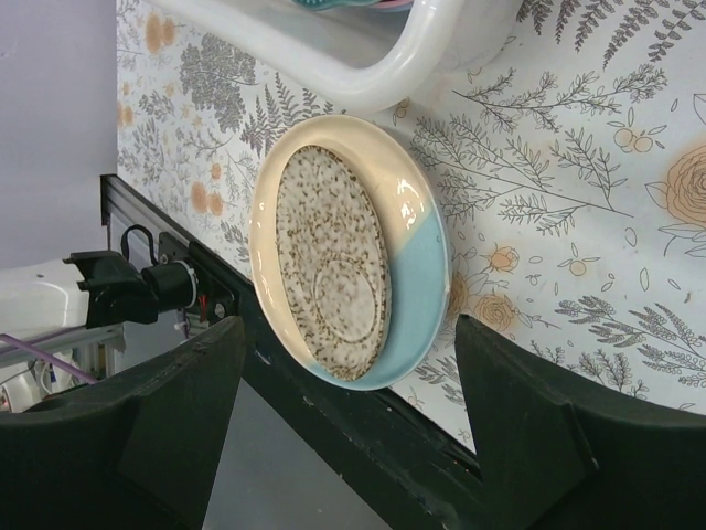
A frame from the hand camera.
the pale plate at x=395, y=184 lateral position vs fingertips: right 2.8 cm
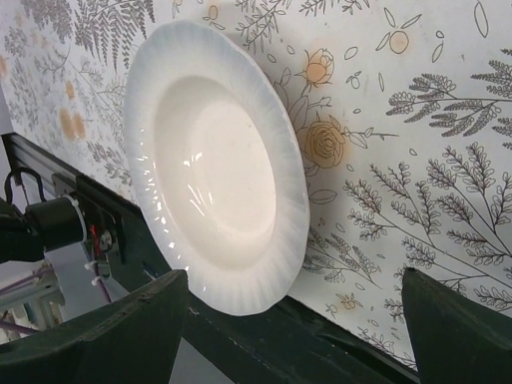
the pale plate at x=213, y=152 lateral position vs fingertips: left 5.9 cm
